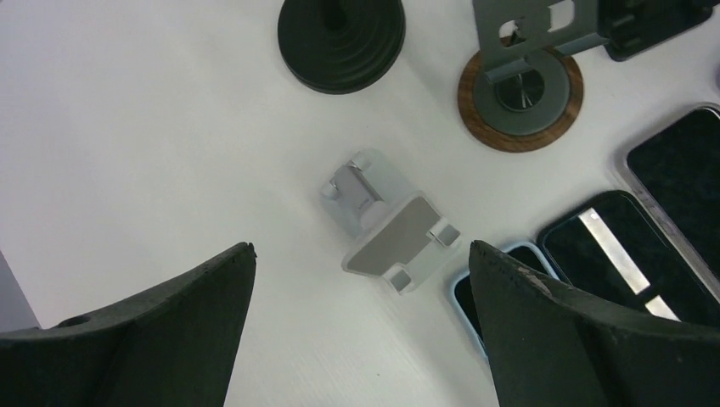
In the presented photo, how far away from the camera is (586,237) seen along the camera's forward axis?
10.49 inches

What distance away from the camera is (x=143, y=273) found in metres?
0.346

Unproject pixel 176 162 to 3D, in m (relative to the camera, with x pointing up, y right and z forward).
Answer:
(0.040, -0.180, 0.346)

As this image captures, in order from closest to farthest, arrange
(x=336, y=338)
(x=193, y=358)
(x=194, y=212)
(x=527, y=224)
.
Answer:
(x=193, y=358) → (x=527, y=224) → (x=336, y=338) → (x=194, y=212)

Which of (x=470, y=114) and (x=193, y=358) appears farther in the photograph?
(x=470, y=114)

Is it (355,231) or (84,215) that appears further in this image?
(84,215)

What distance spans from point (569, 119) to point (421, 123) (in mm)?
112

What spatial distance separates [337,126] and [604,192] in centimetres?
21.4

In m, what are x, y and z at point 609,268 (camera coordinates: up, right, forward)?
(-0.046, 0.175, 0.262)

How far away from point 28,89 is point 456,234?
1.518ft

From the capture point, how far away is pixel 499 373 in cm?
11.5

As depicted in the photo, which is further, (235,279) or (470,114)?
(470,114)

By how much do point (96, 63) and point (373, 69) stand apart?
292mm

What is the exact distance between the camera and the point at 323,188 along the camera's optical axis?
31.3cm

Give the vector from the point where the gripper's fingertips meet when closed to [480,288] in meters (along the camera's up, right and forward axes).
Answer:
(-0.012, 0.044, -0.016)

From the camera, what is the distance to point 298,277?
316 mm

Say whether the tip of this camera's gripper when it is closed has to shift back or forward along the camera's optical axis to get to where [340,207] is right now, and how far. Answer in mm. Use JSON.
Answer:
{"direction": "forward", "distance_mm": 163}

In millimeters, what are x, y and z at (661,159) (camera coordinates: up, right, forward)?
(32, 211, 259)

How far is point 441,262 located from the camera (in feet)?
0.954

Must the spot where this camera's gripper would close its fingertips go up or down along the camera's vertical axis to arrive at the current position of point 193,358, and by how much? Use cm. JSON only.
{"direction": "down", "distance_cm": 2.1}

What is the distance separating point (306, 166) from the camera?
32.1 cm

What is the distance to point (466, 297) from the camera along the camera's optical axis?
0.917 feet

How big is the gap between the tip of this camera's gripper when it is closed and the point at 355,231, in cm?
15.8

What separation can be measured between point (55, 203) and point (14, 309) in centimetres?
12.8

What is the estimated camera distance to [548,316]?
8.4 centimetres

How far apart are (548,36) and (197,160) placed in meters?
0.300

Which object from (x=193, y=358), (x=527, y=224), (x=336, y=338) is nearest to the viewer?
(x=193, y=358)
